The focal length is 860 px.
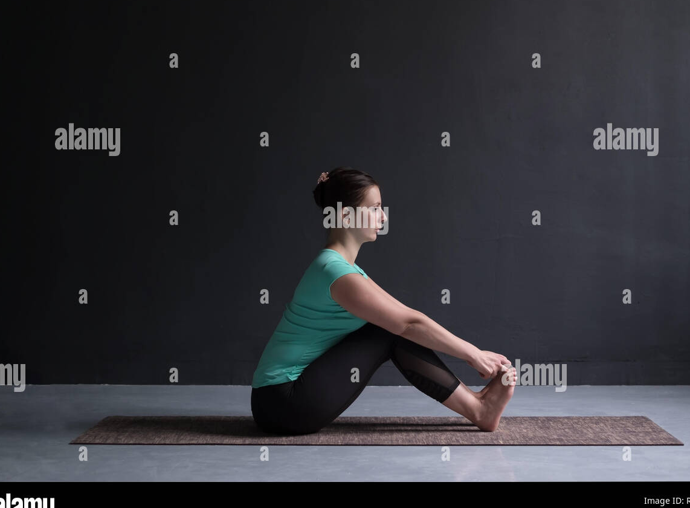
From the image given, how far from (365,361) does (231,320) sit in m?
1.54

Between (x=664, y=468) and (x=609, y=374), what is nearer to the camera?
(x=664, y=468)

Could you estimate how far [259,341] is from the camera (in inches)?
160

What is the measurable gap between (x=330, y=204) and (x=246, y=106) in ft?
4.96

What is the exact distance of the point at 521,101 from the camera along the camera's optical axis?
4.09 m

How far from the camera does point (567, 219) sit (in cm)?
408

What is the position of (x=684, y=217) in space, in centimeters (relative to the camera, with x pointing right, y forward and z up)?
(160, 406, 17)

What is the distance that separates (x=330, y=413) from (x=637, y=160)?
2.19m

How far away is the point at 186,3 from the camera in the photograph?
4.08 meters

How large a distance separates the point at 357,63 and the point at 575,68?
103cm

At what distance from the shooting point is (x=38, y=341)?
4.06m

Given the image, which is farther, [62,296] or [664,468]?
[62,296]

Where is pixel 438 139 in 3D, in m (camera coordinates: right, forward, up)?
(0.44, 4.08, 0.54)

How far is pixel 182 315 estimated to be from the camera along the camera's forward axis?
408 cm

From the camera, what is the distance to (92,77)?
4083mm

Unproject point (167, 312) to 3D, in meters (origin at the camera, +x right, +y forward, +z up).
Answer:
(-0.83, 4.08, -0.27)

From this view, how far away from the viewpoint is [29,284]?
4.08 m

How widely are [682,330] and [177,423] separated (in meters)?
2.41

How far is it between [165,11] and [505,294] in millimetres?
2090

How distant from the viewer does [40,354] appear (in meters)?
4.07

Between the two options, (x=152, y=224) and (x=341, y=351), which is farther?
(x=152, y=224)
